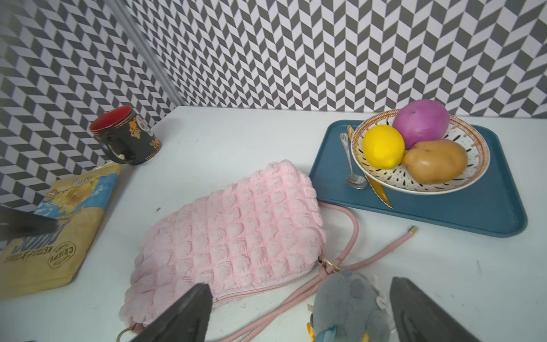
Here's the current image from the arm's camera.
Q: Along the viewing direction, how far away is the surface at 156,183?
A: 44.6 centimetres.
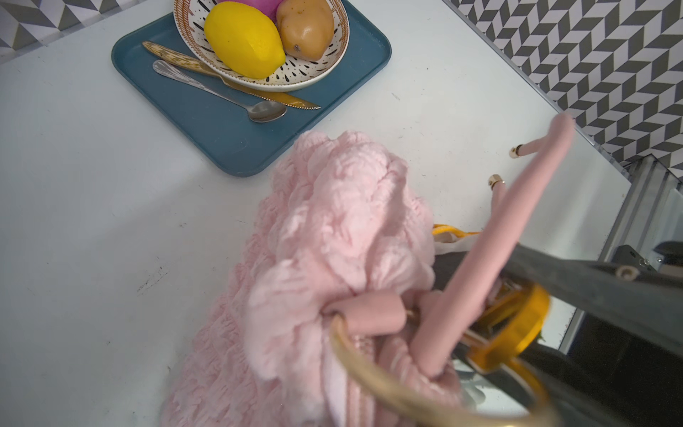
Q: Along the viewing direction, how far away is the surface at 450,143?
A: 36.3 centimetres.
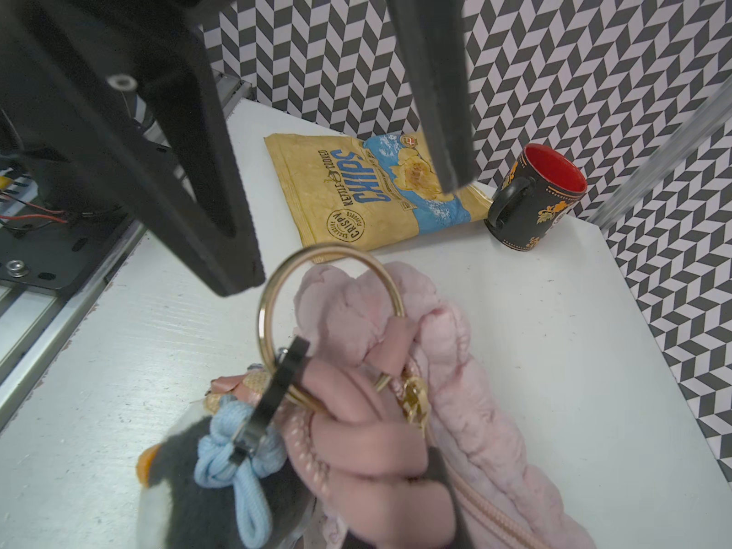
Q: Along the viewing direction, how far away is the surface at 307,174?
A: 40.5 centimetres.
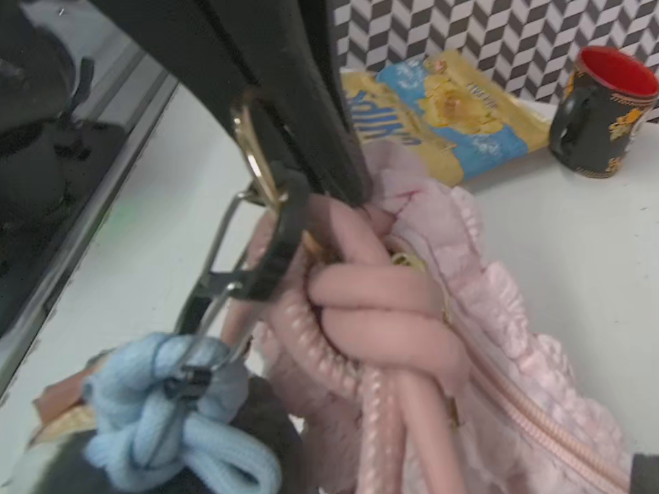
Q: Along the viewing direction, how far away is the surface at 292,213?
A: 10.9 centimetres.
